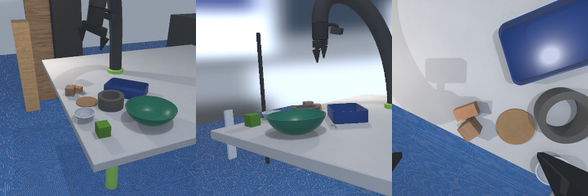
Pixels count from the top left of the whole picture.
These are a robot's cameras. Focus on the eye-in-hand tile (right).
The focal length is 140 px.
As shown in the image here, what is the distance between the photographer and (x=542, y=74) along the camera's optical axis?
0.955 ft

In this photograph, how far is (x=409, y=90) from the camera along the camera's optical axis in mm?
343

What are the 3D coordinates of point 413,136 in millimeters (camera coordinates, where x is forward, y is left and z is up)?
(1468, 831, -420)

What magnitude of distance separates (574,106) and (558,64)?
9.9cm

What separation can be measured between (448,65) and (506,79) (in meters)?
0.138

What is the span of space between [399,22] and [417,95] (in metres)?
0.171

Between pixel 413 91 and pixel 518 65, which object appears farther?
pixel 413 91

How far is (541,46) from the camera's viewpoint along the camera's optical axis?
0.918 ft

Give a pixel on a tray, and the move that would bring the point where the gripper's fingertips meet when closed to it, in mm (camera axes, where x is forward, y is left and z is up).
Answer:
(559,38), offset (162, -151, 161)

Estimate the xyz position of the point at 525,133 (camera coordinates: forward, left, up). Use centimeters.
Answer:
(32.9, -8.4, -8.4)

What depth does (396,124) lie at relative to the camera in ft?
4.778

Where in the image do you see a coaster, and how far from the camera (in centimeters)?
(515,126), 32.8 centimeters

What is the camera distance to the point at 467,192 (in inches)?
61.62

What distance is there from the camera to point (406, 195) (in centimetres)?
170.6

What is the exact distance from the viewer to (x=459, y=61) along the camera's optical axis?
1.016ft

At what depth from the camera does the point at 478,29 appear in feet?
0.946

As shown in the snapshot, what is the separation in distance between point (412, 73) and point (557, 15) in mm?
337

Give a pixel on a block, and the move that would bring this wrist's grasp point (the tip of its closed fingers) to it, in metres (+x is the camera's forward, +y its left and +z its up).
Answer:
(466, 111), offset (0.200, 0.038, 0.016)

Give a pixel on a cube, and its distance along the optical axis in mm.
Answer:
(470, 129), 306 mm
